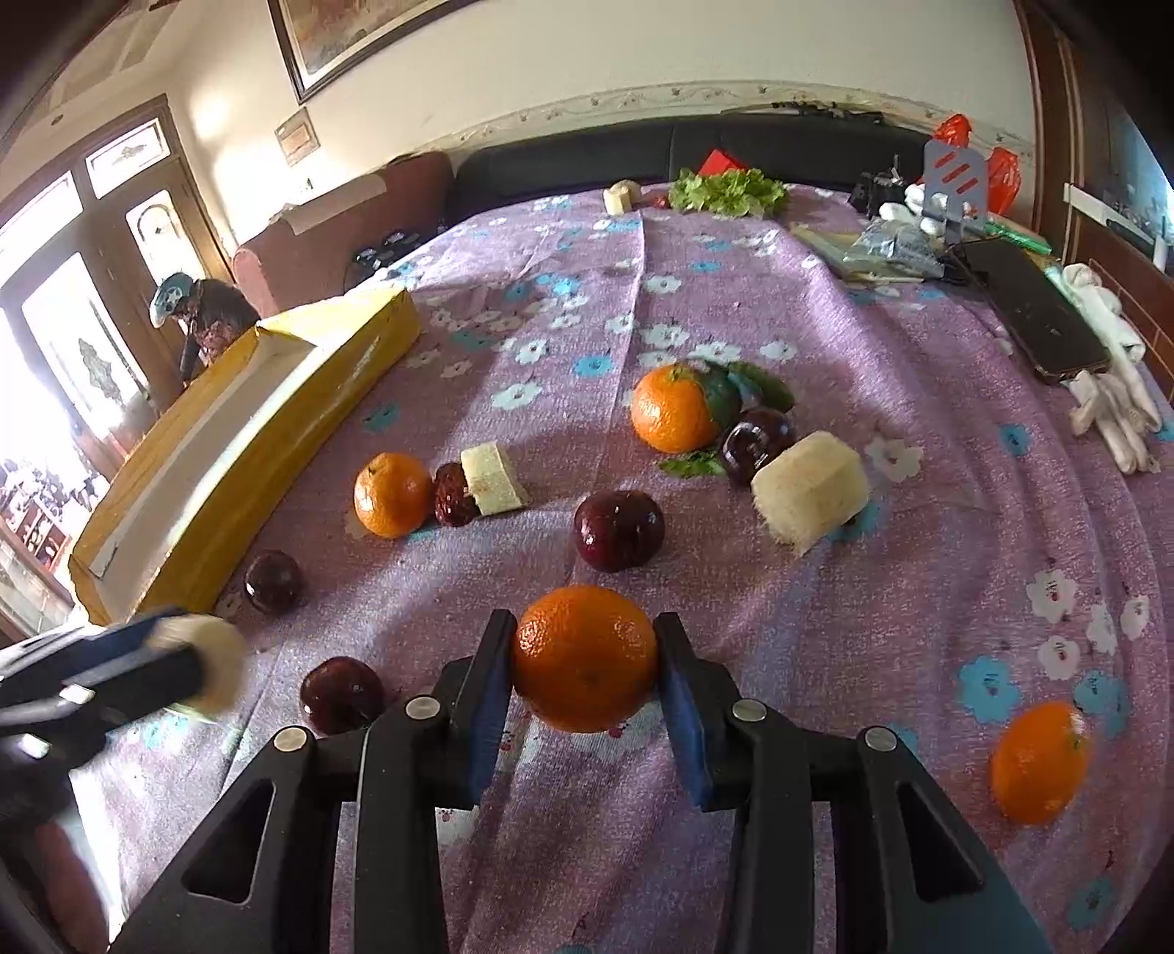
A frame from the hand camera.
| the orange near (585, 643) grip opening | 0.034 meters |
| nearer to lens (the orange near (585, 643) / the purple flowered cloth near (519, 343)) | the orange |
